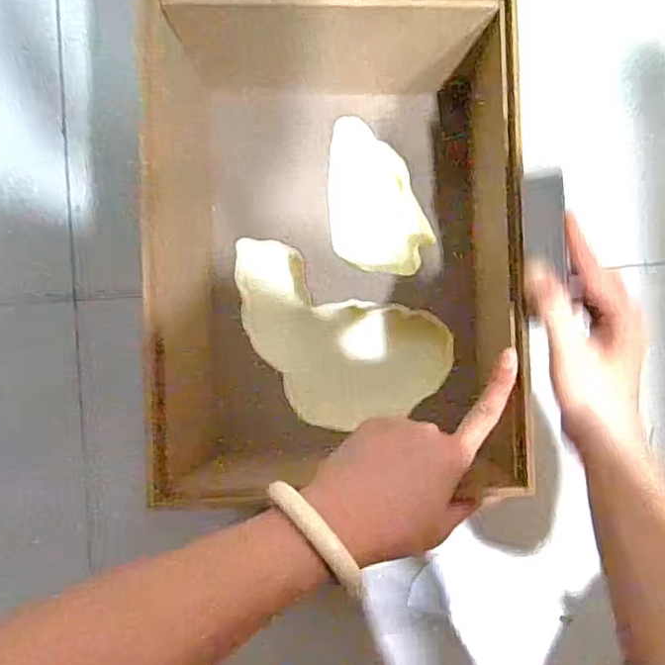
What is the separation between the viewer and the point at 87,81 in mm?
605

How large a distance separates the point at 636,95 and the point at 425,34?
0.743ft

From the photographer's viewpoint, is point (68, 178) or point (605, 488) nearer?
point (605, 488)

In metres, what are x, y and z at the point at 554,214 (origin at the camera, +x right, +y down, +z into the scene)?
(0.136, -0.072, 0.359)

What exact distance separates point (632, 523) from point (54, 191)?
0.558 metres

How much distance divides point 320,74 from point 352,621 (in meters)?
0.505

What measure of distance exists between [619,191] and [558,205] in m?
0.269

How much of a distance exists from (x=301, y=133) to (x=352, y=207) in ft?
0.251

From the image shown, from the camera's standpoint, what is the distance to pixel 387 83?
1.760ft

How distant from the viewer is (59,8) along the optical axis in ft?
1.974

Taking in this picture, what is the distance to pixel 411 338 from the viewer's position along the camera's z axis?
0.553 m

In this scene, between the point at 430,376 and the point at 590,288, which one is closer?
the point at 590,288

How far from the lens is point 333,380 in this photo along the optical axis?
55.6 cm

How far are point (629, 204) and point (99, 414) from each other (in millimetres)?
549

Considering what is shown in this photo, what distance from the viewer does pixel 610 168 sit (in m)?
0.579

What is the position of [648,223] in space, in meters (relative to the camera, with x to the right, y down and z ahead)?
(0.307, -0.107, 0.563)

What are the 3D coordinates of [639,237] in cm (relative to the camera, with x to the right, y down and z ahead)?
(29.8, -9.3, 56.3)

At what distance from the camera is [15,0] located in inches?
23.65

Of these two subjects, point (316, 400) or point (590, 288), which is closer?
point (590, 288)

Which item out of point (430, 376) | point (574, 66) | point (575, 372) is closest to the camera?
point (575, 372)

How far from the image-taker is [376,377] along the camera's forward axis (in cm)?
55.4

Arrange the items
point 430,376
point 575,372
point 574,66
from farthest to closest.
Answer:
point 574,66, point 430,376, point 575,372

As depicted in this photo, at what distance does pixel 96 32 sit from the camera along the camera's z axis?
610 mm
